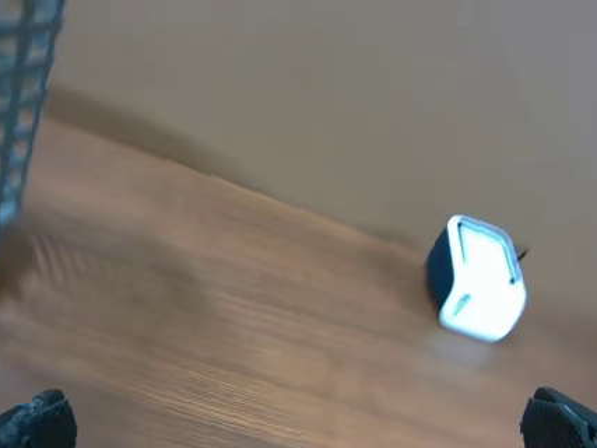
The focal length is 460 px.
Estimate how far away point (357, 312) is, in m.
0.462
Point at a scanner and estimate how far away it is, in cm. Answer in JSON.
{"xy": [478, 277], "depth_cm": 48.9}
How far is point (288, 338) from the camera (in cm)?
38.9
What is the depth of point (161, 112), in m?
0.585
